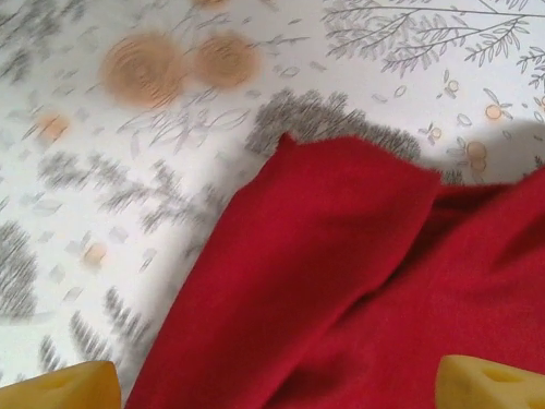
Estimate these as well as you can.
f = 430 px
[request] Need depth of the surface at (455, 275) from the camera. Report lengths in metres.
[reply] 0.196
[request] How far does the surface at (20, 11) lie from the point of view of this shot? Report lengths in metres.
[reply] 0.211
[request] how far is the surface at (455, 275) from the surface at (93, 313) in real life
Report lengths in metres.
[reply] 0.172
[request] How far is the surface at (105, 171) from me, looking through this camera? Report lengths in metres.
[reply] 0.208
[request] Estimate the true distance between the surface at (389, 181) and the surface at (520, 133). Report lengths in metres.
[reply] 0.096
[request] At what distance from the camera does the surface at (389, 181) appear? Report lengths in metres.
[reply] 0.195
[request] Of the surface at (93, 313) and the surface at (520, 133), which is a longer way from the camera?
[reply] surface at (520, 133)
